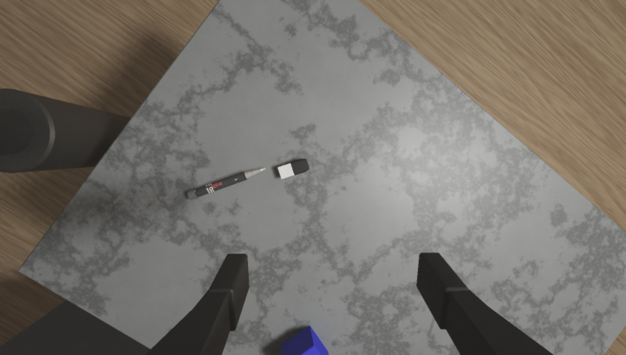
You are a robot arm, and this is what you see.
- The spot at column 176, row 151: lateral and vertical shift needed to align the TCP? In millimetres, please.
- left by 171 mm and up by 12 mm
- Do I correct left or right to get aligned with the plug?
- left
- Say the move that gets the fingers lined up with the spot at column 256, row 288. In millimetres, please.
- left by 79 mm and down by 160 mm
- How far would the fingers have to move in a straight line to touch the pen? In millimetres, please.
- 259 mm
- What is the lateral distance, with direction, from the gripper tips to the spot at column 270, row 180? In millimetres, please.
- left by 60 mm
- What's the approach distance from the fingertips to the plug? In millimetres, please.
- 240 mm
